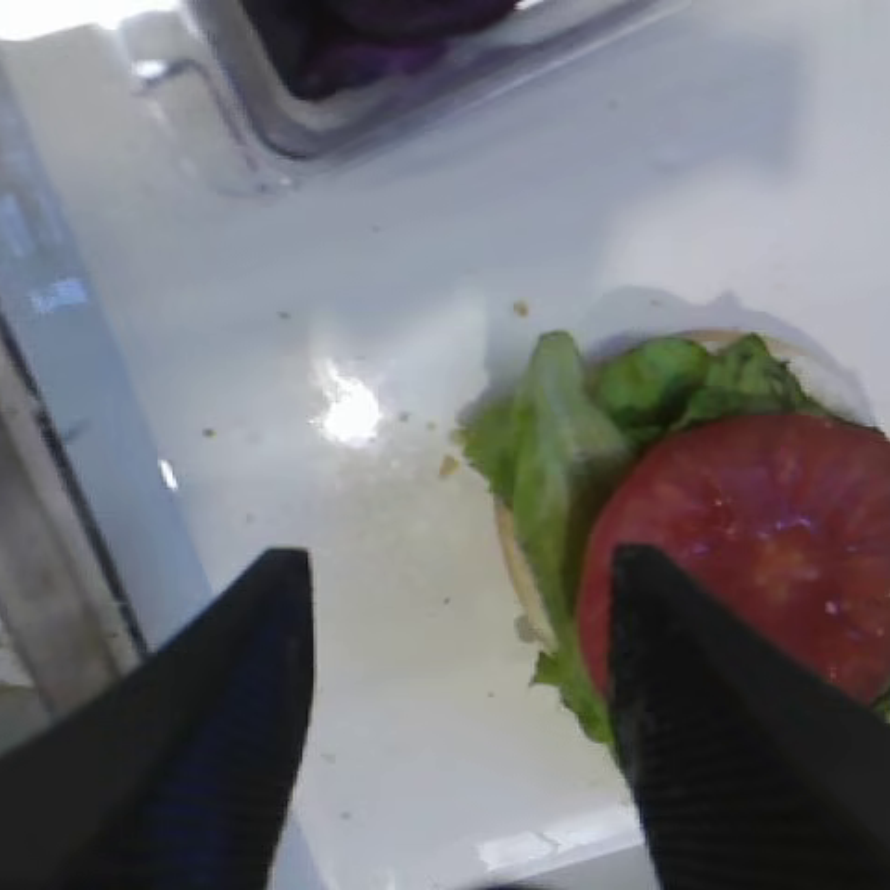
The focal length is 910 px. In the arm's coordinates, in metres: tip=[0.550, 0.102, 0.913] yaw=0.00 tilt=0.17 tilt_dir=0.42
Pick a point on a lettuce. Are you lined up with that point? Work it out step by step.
Lettuce: at (555, 455)
Going straight down, the gripper lands at: (398, 424)
Offset right in the picture ≈ 0.026 m
Offset up in the picture ≈ 0.002 m
Picture right, in the arm's axes = (cos(yaw), sin(yaw)) = (cos(0.00), sin(0.00)) = (1.000, 0.000)
Picture up, in the arm's axes = (-sin(yaw), cos(yaw)) = (0.000, 1.000)
Move = offset right * picture right + offset up * picture up = 0.026 * (1.000, 0.000) + 0.002 * (0.000, 1.000) = (0.026, 0.002) m
New position = tip + move = (0.550, 0.102) + (0.026, 0.002) = (0.576, 0.104) m
Length of the move = sqrt(0.026^2 + 0.002^2) = 0.026 m
Lined up (within 0.02 m)? 0.026 >= 0.02, so no
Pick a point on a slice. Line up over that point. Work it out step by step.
Slice: at (759, 549)
Going straight down, the gripper lands at: (398, 424)
Offset right in the picture ≈ 0.063 m
Offset up in the picture ≈ -0.016 m
Picture right, in the arm's axes = (cos(yaw), sin(yaw)) = (cos(0.00), sin(0.00)) = (1.000, 0.000)
Picture up, in the arm's axes = (-sin(yaw), cos(yaw)) = (0.000, 1.000)
Move = offset right * picture right + offset up * picture up = 0.063 * (1.000, 0.000) + (-0.016) * (0.000, 1.000) = (0.063, -0.016) m
New position = tip + move = (0.550, 0.102) + (0.063, -0.016) = (0.613, 0.086) m
Length of the move = sqrt(0.063^2 + (-0.016)^2) = 0.065 m
Already lined up (within 0.02 m)? 0.065 >= 0.02, so no
